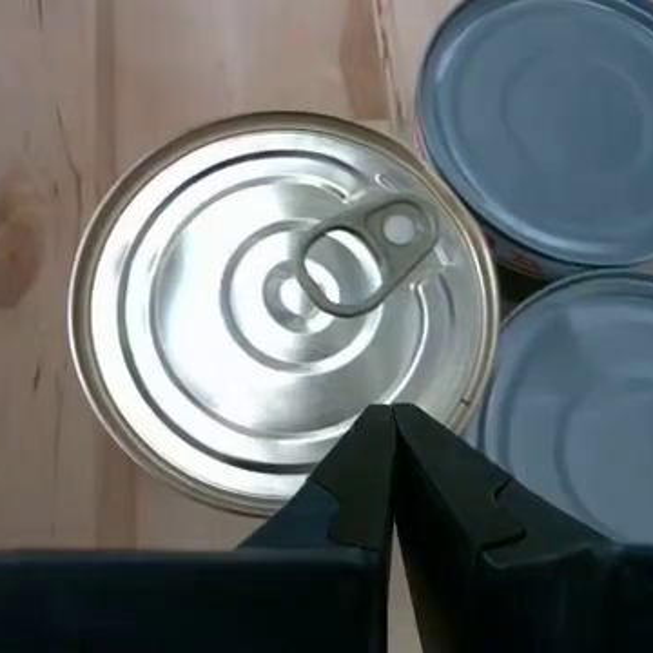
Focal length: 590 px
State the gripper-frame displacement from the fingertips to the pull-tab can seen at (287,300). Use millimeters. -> left: 21; up: 22; forward: 14
